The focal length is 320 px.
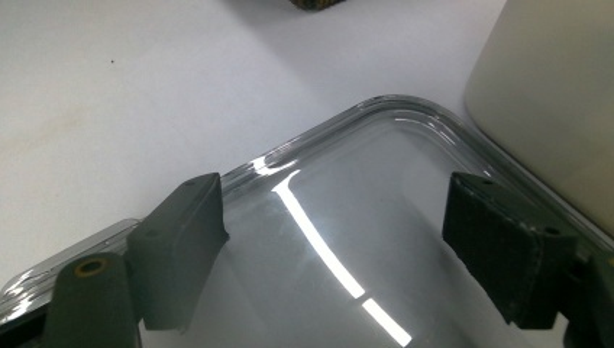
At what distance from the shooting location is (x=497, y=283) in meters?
0.070

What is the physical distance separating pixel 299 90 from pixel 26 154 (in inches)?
4.55

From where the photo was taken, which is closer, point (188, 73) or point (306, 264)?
point (306, 264)

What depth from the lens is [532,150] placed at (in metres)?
0.113

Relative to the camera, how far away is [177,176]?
4.79 inches

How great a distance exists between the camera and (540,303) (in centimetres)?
6.1

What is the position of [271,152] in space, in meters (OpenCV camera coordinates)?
(-0.014, -0.008, 0.126)

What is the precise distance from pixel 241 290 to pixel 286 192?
1.48 inches

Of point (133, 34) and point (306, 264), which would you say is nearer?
point (306, 264)

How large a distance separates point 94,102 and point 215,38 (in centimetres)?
6.5

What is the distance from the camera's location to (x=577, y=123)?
95 millimetres

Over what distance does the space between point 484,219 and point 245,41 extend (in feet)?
0.455

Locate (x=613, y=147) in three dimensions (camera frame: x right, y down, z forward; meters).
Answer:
(0.088, -0.008, 0.090)

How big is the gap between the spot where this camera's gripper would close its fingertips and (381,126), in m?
0.039

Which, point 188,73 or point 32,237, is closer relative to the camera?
point 32,237

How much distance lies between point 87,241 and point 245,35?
0.118 metres

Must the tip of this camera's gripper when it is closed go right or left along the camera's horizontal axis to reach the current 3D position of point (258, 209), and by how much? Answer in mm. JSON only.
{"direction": "left", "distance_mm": 26}

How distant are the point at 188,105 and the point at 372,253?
10.0 cm

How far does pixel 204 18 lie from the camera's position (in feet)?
0.560

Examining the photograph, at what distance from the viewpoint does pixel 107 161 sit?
12.5 centimetres

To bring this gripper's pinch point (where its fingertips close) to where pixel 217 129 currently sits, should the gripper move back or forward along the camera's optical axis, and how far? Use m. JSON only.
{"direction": "forward", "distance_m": 0.020}

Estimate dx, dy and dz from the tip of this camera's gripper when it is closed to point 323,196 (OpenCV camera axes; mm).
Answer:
(-3, 2, 5)

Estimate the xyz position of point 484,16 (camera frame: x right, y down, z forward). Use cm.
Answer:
(9.7, -8.5, 17.0)

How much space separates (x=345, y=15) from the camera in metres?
0.172

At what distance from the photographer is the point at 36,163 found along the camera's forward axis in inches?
4.91
